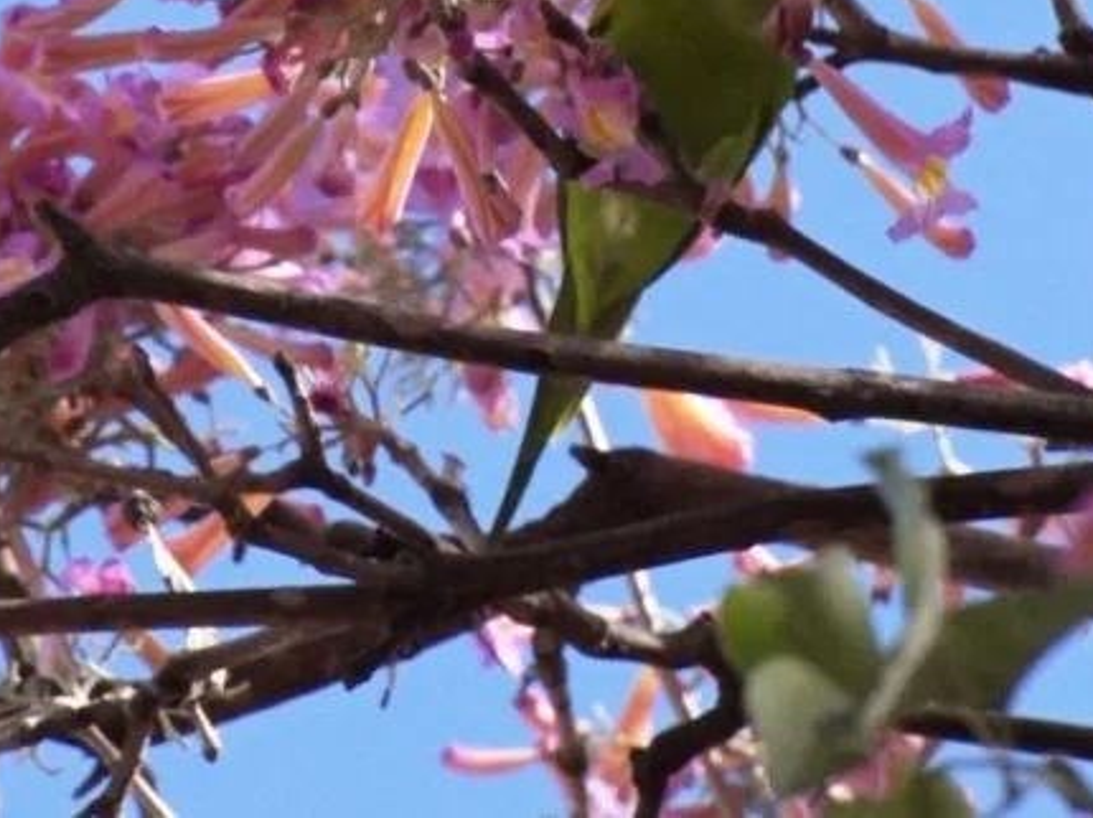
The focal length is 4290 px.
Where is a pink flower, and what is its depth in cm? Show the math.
Position in the image: (896, 128)
Edges: (809, 72), (951, 158)
Size in the image = sqrt((951 - 809)^2 + (158 - 72)^2) = 166 px
True size: about 5.2 cm
Distance from the camera = focal length * true size / size in the image = 4290 * 5.2 / 166 = 134.4 cm
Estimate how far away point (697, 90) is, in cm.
152.6
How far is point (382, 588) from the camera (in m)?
1.15
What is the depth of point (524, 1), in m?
1.24
